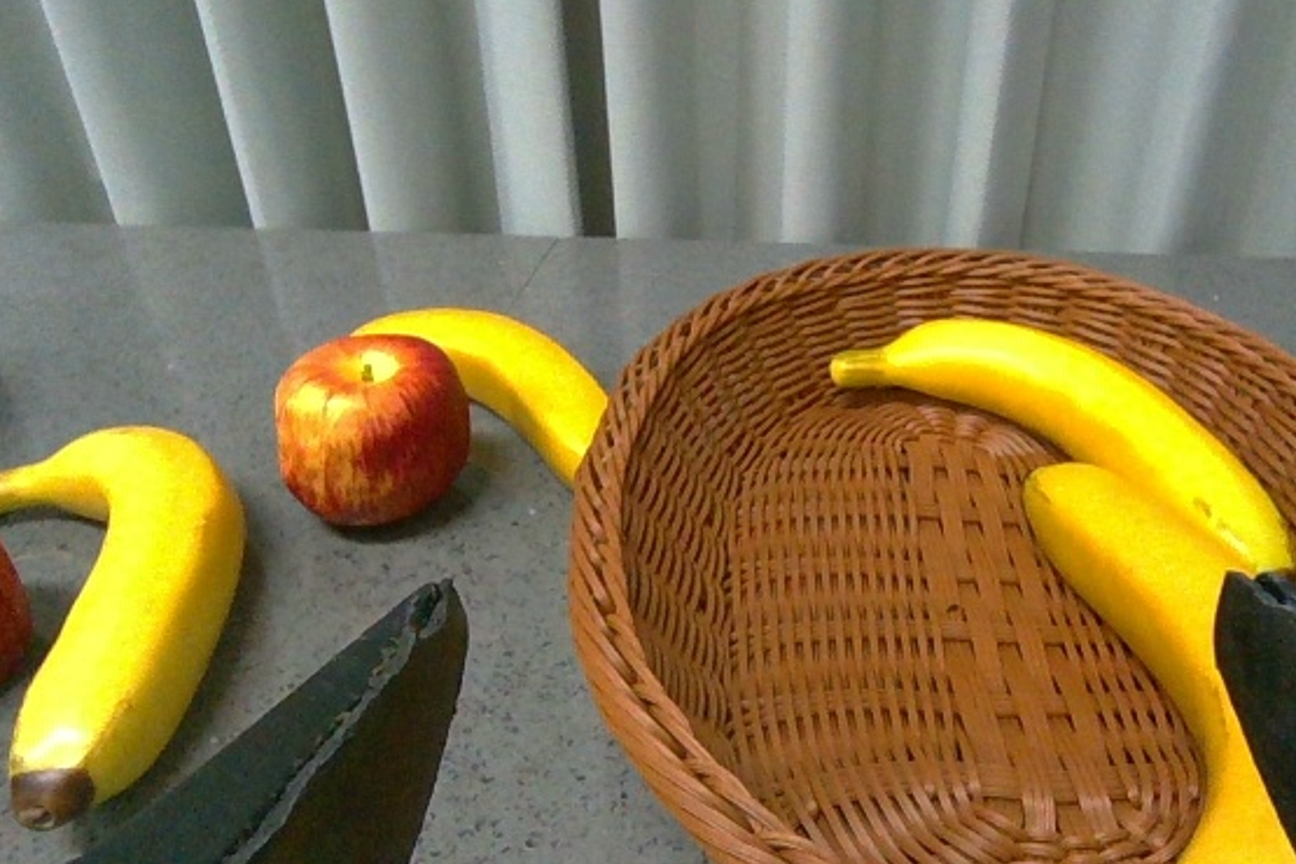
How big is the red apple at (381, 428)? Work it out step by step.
Actual size ≈ 6.7 cm
Endpoints: (279, 435), (468, 423)
Size in pixels = √((468 - 279)² + (435 - 423)²) = 189 px
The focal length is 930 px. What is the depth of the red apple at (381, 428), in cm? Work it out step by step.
Distance from the camera = focal length × actual size / size in pixels = 930 × 6.7 / 189 = 33.0 cm
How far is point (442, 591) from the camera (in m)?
0.096
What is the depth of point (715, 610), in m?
0.301
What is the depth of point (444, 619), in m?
0.093
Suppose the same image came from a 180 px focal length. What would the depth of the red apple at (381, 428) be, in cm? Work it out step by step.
Distance from the camera = focal length × actual size / size in pixels = 180 × 6.7 / 189 = 6.4 cm
